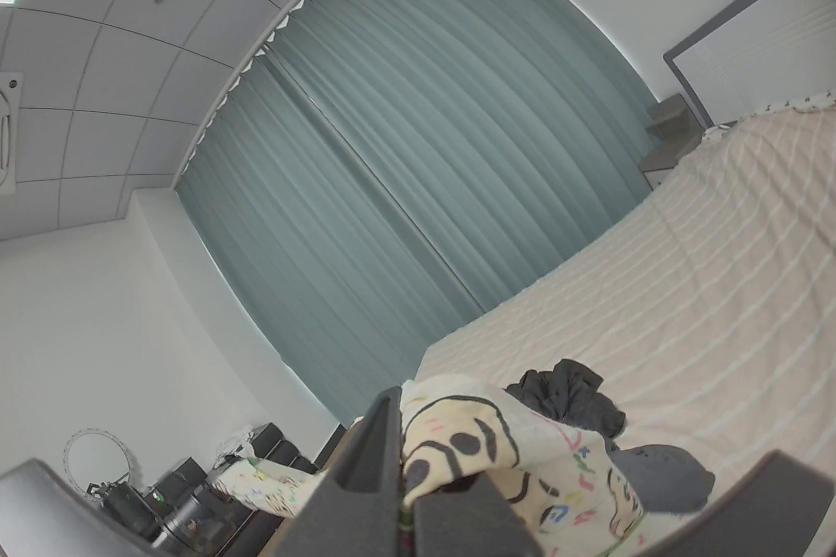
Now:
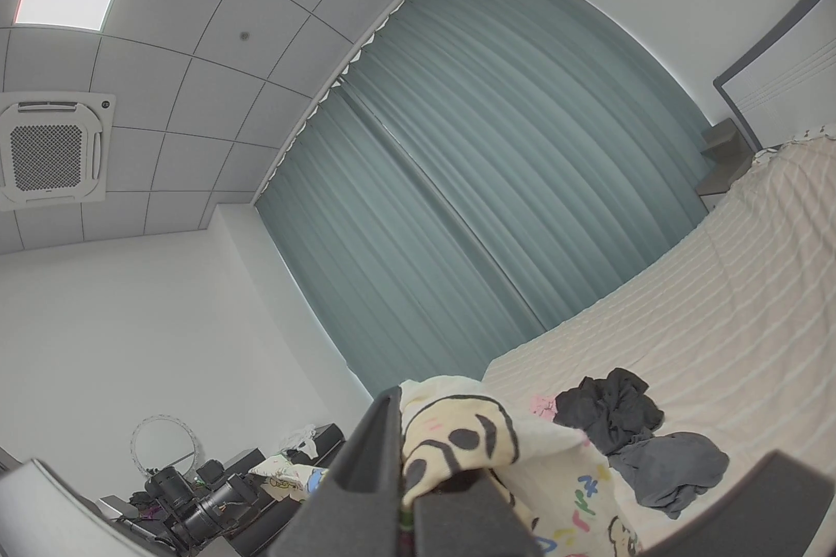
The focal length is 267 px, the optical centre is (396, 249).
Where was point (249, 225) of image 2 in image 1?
[169, 212]
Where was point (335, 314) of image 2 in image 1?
[263, 304]
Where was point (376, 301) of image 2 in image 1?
[305, 288]
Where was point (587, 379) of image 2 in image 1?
[530, 372]
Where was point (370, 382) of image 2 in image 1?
[308, 376]
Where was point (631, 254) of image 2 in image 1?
[573, 233]
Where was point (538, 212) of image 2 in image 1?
[473, 187]
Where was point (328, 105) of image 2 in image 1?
[251, 76]
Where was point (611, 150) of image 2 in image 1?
[552, 122]
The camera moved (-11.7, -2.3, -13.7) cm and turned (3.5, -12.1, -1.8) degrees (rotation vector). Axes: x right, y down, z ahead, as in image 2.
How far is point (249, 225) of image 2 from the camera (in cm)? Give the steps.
Same point in image 1: (169, 212)
Lens distortion: too large to triangulate
Depth by eye ≈ 262.9 cm
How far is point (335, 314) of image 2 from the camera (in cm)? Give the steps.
Same point in image 1: (263, 304)
Lens distortion: too large to triangulate
Depth by eye ≈ 241.6 cm
